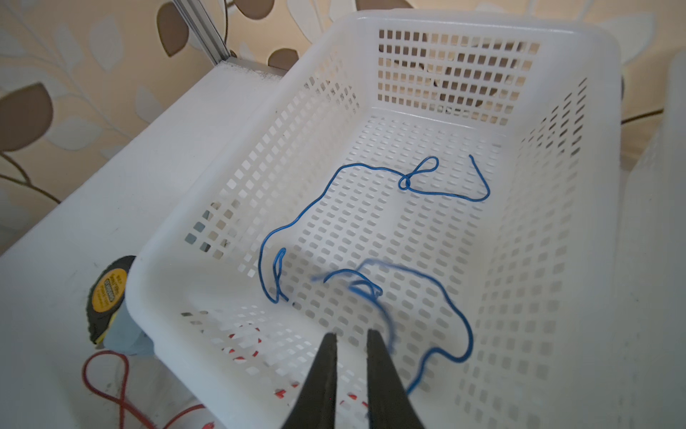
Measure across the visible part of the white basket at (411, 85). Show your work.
Real size ≈ 28.4 cm
Opposite edges: (169, 216), (616, 223)
Size in the image = √((616 − 169)² + (223 − 216)²) = 447 px
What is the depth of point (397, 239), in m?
0.249
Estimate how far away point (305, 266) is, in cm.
25.3
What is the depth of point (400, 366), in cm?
19.7
